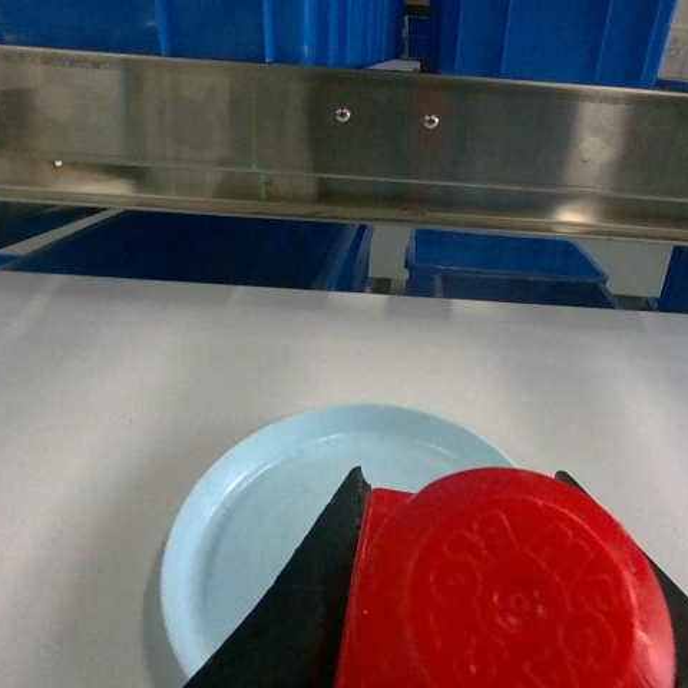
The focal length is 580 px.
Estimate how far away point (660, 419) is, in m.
0.395
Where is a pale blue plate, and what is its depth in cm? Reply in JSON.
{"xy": [254, 502], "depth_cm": 30.5}
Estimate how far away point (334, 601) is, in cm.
6.5
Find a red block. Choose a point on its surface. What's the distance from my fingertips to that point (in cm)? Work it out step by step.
Where the fingertips would meet: pixel (457, 486), depth ≈ 10.1 cm
Red block: pixel (510, 588), depth ≈ 6.2 cm
Forward = object depth − fingertip depth = 6.2 − 10.1 = -3.9 cm
Right of the fingertips ≈ 0.2 cm
Down from the fingertips ≈ 0.2 cm
Total distance = √(forward² + right² + down²) = √((-3.9)² + 0.2² + 0.2²) = 3.9 cm
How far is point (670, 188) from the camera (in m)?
0.396
